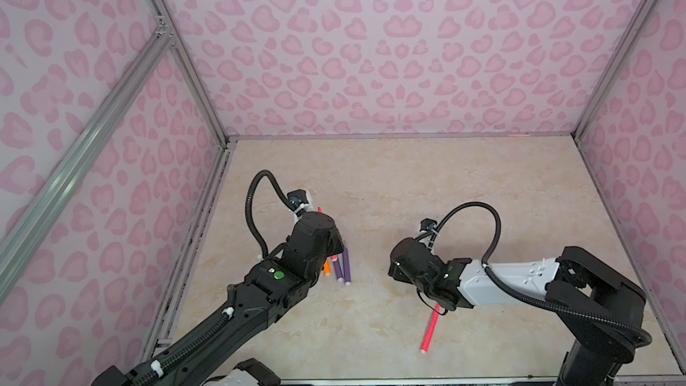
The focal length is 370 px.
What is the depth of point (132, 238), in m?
0.851
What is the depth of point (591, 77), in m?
1.100
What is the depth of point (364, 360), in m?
0.806
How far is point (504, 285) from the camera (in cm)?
53.5
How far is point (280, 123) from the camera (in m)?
1.231
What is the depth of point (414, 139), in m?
1.226
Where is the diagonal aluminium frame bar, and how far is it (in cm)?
(109, 113), 72.9 cm
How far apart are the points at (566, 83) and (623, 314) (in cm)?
82.5
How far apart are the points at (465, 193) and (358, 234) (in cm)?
33.4
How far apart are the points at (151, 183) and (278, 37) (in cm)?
49.2
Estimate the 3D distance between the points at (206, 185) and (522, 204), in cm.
95.5
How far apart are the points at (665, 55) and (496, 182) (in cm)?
51.2
